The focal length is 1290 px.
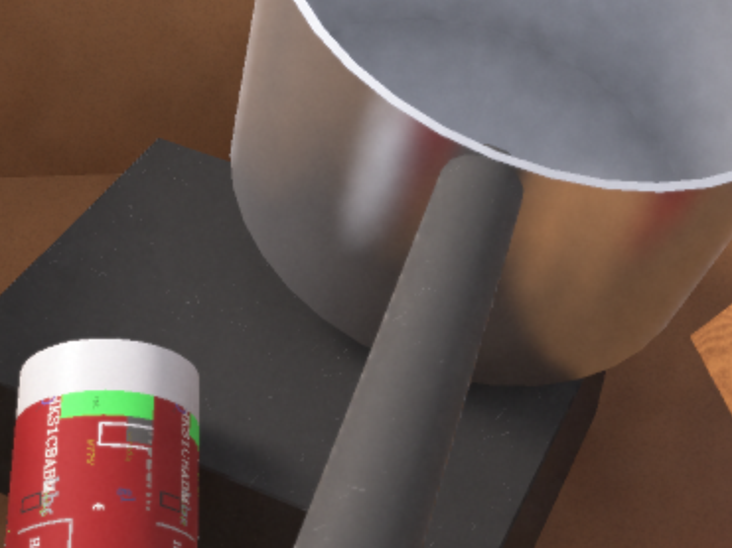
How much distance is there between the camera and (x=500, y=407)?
393mm

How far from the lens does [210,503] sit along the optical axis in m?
0.384

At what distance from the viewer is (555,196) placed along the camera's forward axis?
0.323 meters

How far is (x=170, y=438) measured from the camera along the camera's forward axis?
0.340m

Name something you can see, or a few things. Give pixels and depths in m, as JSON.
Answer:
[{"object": "pot", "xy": [541, 56], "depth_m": 0.489}]

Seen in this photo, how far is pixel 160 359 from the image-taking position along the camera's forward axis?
34.8cm

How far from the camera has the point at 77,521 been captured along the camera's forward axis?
319mm

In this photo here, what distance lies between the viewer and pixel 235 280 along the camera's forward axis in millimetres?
430
